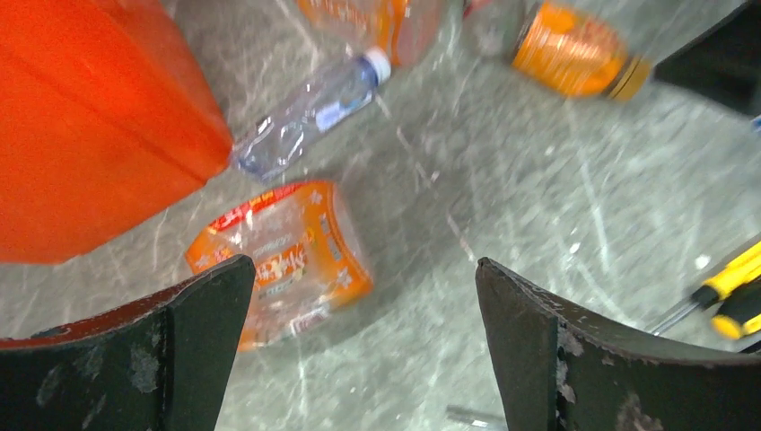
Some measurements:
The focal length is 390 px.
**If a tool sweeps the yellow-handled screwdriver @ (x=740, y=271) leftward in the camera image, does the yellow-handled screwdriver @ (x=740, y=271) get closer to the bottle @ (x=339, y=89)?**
yes

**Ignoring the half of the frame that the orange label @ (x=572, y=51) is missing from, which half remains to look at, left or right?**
right

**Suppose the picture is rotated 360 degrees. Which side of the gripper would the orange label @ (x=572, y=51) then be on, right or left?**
right

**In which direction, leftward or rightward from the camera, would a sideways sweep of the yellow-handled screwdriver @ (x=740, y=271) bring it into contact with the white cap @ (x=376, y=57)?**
leftward

